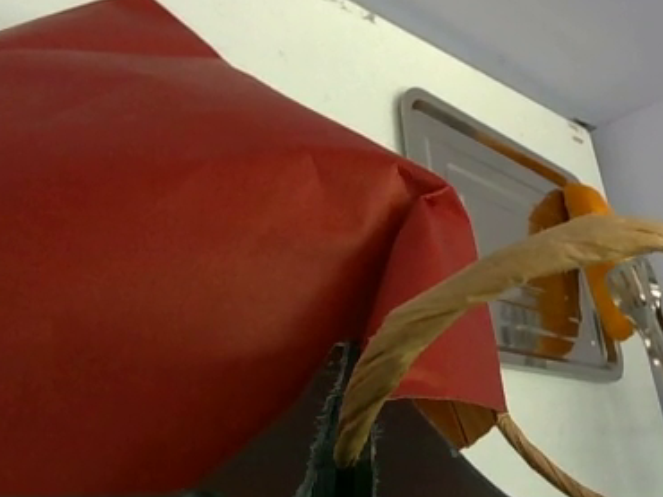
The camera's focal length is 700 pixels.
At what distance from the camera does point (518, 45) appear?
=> 79.1 cm
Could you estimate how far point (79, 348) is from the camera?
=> 17.7 cm
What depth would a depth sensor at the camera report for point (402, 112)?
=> 64.4 cm
